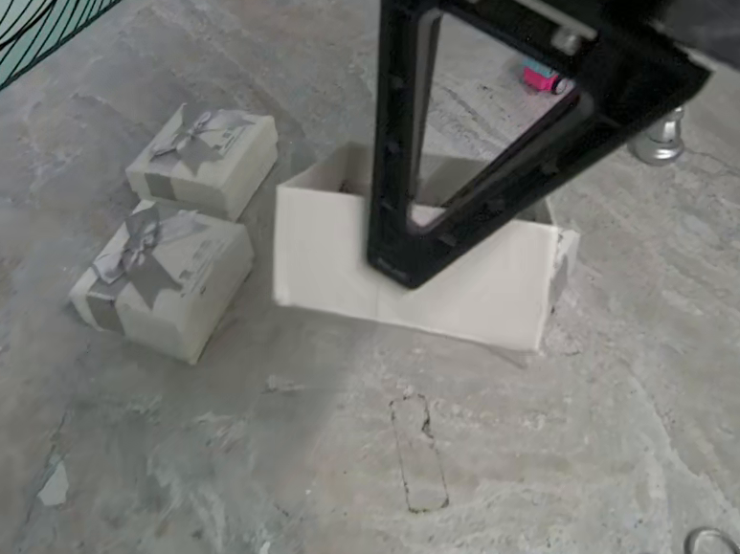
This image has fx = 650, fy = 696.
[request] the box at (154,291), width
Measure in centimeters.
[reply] 7.7 cm
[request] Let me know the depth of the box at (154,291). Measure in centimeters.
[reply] 35.2 cm
